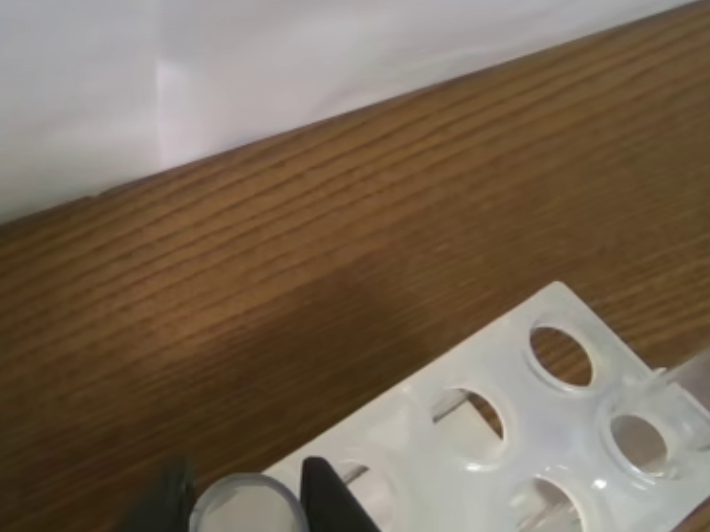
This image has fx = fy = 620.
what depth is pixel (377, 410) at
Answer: roughly 13.4 centimetres
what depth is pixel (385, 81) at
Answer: roughly 31.8 centimetres
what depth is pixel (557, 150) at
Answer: roughly 33.3 centimetres
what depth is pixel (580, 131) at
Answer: roughly 34.4 centimetres
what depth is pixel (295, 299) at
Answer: roughly 25.5 centimetres
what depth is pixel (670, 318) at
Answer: roughly 28.9 centimetres
